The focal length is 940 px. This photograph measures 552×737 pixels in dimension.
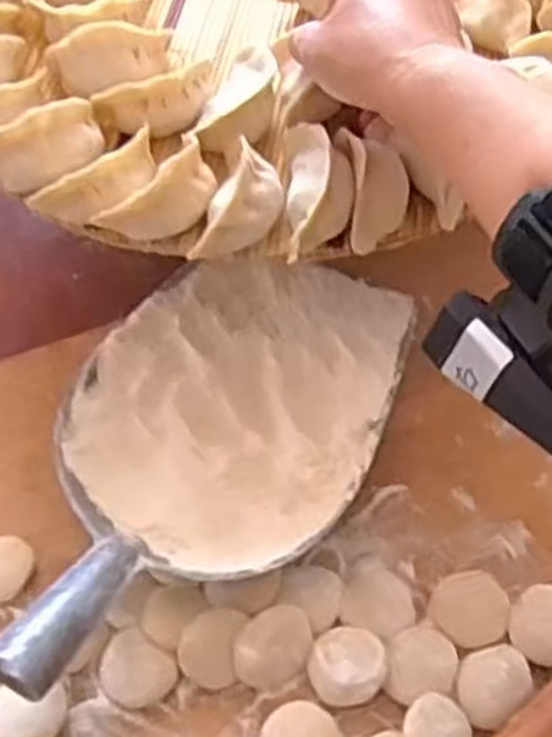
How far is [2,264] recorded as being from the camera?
23.66 inches

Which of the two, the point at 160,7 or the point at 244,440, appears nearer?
the point at 244,440

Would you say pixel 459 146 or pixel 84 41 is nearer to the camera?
pixel 459 146

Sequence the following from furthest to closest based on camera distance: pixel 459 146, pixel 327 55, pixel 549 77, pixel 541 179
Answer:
pixel 549 77 → pixel 327 55 → pixel 459 146 → pixel 541 179

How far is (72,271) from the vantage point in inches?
23.37

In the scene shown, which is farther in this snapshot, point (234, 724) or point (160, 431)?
point (160, 431)

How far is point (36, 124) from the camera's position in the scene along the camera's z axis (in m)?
0.438

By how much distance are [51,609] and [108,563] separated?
0.104 ft

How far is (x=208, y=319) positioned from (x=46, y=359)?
9.5 cm

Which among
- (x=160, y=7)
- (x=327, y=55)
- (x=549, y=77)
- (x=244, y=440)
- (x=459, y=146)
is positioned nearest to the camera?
(x=459, y=146)

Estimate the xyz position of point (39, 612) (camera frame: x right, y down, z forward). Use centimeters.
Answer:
(-9.7, 9.9, 40.6)

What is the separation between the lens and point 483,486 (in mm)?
483

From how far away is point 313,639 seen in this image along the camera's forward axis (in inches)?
17.60

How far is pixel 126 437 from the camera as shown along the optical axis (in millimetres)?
483

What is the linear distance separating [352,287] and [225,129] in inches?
4.87

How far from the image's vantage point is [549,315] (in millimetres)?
297

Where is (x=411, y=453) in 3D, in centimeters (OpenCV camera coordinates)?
(7.1, 4.4, 49.6)

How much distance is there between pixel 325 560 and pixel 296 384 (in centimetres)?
9.1

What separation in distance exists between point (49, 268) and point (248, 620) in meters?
0.267

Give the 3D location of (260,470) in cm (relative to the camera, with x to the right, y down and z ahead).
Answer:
(-0.7, 5.0, 47.2)

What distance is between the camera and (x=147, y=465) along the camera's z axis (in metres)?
0.476

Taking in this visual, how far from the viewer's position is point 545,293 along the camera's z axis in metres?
0.296

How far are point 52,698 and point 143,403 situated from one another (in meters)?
0.142
